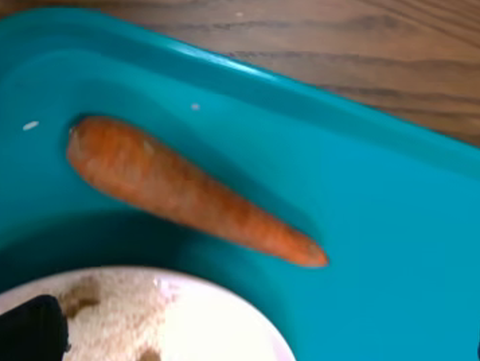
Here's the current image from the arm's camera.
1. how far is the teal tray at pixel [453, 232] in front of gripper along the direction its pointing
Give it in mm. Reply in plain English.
Ignoring sideways offset, the teal tray is ahead of the fingertips along the approach axis by 138 millimetres.
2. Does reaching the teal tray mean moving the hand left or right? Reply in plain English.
Relative to the gripper, the teal tray is on the right.
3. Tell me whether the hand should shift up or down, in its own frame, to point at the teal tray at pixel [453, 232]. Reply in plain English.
In gripper coordinates, pointing straight at the teal tray at pixel [453, 232] requires the gripper to move down.
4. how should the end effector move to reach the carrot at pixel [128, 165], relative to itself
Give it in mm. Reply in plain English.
Expressed in the hand's own frame, the displacement to the carrot at pixel [128, 165] is 54 millimetres to the left, 1 millimetre up and 75 millimetres forward.
